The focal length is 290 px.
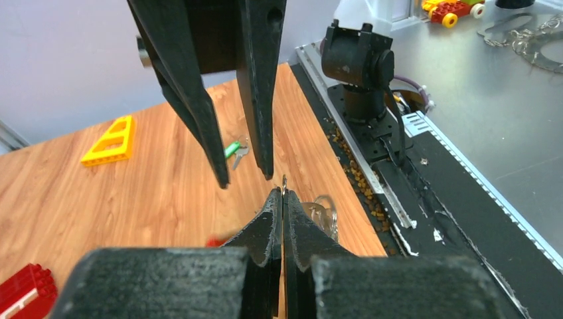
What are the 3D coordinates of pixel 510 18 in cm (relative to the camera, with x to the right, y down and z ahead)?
(45.3, -29.0, 57.6)

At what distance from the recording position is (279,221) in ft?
0.331

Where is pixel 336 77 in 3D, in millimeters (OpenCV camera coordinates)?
(69, -117, 398)

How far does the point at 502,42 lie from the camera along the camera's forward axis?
529 millimetres

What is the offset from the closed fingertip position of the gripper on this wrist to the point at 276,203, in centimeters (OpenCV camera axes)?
(-0.3, 0.0, -2.8)

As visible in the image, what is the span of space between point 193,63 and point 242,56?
28mm

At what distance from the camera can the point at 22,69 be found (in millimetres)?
601

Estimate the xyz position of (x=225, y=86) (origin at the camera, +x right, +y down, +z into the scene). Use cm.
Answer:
(-13.7, -16.9, 64.2)

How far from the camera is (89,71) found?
631 millimetres

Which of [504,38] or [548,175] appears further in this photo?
[504,38]

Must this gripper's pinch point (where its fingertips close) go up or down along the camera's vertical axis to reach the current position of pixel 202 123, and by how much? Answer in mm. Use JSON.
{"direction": "up", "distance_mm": 36}

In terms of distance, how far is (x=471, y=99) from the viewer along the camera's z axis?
1.474ft

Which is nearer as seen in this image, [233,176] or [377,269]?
[377,269]

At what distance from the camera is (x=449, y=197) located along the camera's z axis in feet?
1.121

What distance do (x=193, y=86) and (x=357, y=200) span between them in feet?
0.945

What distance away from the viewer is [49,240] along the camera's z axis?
43.8cm

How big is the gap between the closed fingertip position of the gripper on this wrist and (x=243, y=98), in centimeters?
6.2

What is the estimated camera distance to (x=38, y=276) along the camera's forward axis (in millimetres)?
361

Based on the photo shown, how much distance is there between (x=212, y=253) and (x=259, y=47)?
117 mm

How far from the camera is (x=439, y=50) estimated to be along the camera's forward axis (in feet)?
1.831

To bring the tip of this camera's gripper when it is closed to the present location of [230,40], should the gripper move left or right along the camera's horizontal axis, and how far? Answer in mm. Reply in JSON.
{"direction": "left", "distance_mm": 31}

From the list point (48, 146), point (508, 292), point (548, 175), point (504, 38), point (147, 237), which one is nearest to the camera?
point (508, 292)

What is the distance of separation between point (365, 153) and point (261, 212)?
32.8 cm

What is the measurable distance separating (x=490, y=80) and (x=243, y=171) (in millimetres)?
434

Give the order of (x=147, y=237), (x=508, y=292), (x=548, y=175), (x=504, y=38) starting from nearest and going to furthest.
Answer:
(x=508, y=292) < (x=548, y=175) < (x=147, y=237) < (x=504, y=38)

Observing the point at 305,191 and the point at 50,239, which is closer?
the point at 305,191

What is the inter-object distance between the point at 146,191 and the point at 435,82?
0.522 metres
